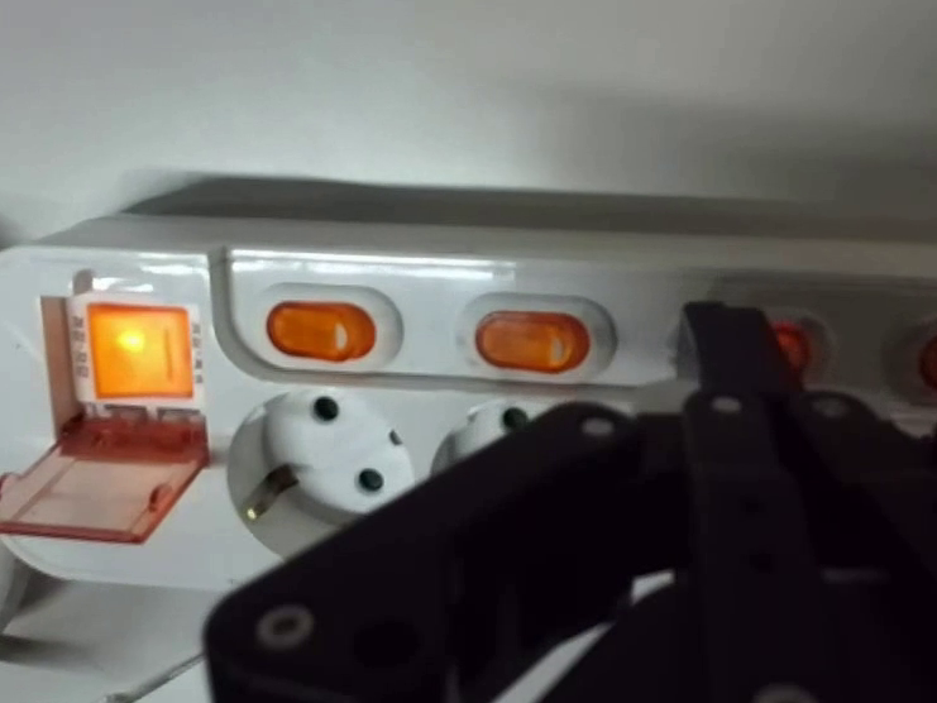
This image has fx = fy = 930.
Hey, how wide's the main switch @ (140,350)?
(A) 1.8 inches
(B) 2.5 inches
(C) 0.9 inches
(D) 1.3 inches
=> C
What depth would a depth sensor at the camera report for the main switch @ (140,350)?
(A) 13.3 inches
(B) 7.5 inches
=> B
